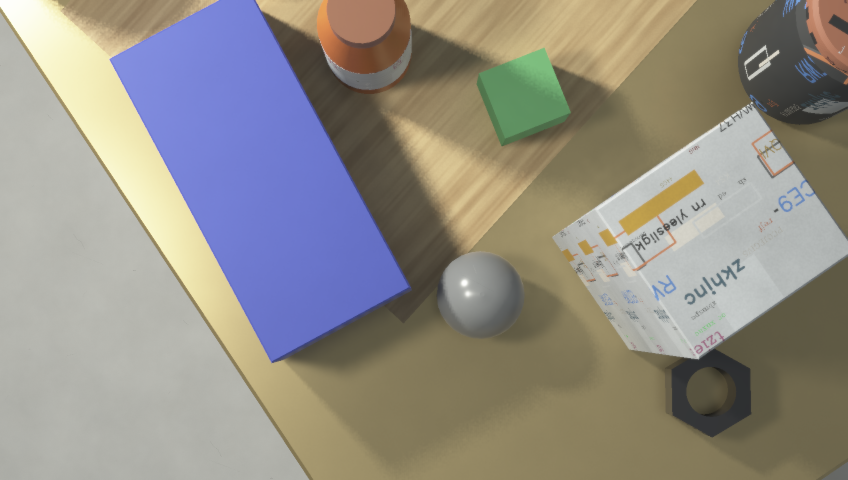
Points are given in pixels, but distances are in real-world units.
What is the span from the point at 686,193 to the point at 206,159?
0.243m

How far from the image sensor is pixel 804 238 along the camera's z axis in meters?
0.575

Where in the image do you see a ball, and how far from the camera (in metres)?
(480, 295), 0.725 metres

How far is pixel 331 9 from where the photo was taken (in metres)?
0.668

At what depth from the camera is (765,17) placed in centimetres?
71.8

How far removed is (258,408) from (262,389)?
73.2 cm

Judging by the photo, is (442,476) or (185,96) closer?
(185,96)

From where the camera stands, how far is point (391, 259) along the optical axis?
2.330ft

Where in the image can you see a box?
(260, 176)

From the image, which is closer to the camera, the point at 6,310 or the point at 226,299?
the point at 226,299

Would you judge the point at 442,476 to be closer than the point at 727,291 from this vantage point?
No

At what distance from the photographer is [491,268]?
2.395 feet

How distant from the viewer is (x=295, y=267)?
0.710 meters

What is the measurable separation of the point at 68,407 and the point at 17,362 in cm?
6.6

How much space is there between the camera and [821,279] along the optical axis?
0.768 metres

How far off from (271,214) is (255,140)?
35 mm

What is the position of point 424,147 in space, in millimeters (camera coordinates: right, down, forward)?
(0, -47, 771)

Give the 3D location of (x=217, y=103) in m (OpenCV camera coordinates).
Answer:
(-0.096, -0.064, 0.714)

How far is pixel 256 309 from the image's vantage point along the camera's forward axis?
0.709 m
